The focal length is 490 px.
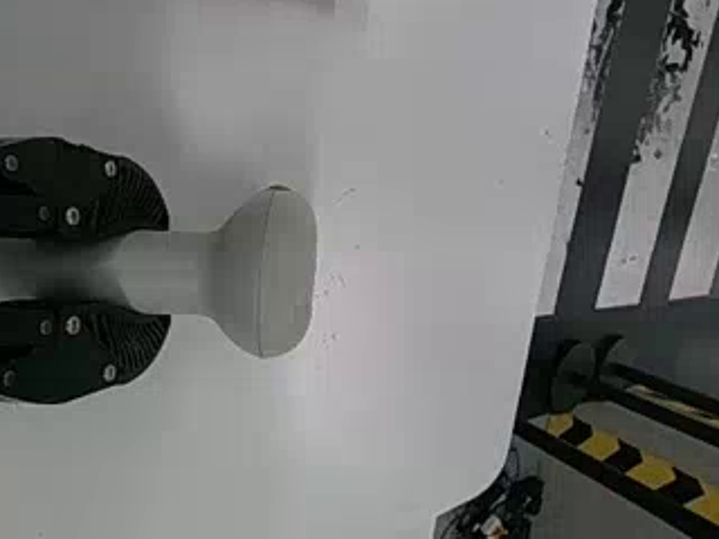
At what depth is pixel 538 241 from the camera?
0.41 m

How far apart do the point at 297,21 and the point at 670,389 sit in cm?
246.2

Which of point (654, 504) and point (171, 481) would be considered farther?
point (654, 504)

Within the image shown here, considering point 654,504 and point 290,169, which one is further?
point 654,504

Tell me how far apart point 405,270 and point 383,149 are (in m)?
0.08

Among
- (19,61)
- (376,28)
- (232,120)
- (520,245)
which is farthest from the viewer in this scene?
(520,245)

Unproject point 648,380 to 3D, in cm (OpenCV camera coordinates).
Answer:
(127.2, 49.4, 225.3)

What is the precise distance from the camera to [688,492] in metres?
1.76

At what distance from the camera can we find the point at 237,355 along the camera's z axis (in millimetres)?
261

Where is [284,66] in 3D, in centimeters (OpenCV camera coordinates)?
(-3.7, -10.1, 23.8)

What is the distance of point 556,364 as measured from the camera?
2.06 m

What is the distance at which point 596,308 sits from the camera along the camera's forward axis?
7.100 ft

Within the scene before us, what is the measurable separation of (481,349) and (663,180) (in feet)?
7.47

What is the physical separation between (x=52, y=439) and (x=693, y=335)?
347.1 centimetres

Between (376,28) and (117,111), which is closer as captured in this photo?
(117,111)

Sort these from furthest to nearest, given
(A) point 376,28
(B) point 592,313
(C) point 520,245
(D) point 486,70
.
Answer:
(B) point 592,313
(C) point 520,245
(D) point 486,70
(A) point 376,28

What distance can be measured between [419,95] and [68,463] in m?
0.27

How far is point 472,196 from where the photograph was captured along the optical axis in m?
0.35

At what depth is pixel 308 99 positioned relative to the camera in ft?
0.82

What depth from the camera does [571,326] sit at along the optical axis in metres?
2.07

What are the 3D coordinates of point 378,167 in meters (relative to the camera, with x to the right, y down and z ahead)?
(0.011, -0.060, 0.290)

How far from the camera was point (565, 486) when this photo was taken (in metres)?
2.08

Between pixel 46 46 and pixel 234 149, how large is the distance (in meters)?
0.09
